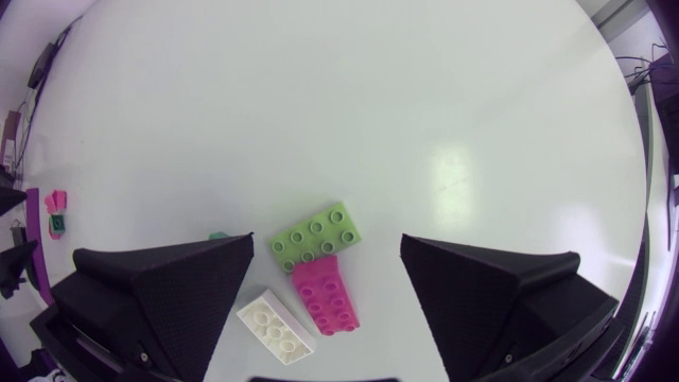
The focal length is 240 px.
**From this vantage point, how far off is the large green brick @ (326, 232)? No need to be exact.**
7 in

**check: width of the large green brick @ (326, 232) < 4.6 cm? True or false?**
True

